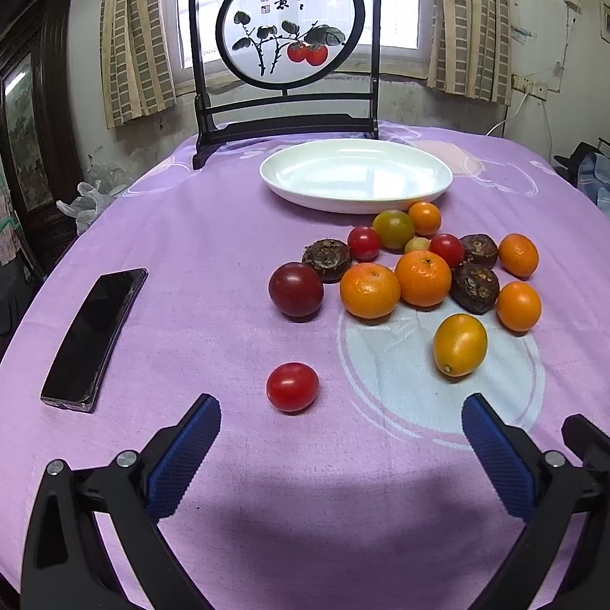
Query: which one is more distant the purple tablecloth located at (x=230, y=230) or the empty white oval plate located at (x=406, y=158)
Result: the empty white oval plate
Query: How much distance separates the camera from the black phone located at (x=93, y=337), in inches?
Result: around 7.5 in
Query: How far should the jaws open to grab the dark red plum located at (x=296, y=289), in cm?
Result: around 3.7 cm
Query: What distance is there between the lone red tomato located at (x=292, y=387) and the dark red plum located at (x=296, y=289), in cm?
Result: around 7.0 cm
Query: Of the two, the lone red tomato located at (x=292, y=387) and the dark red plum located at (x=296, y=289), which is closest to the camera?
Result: the lone red tomato
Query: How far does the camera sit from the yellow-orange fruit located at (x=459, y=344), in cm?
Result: around 16.5 cm
